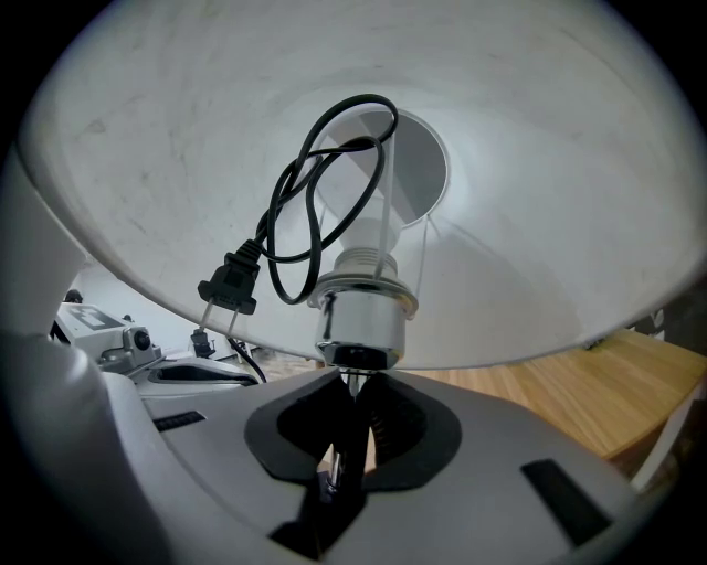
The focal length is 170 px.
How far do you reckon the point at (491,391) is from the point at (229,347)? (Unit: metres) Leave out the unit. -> 6.637
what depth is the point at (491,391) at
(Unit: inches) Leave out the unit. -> 14.7
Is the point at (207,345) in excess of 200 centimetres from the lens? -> Yes
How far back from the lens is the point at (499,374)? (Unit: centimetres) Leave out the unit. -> 43.0
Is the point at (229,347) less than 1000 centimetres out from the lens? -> Yes
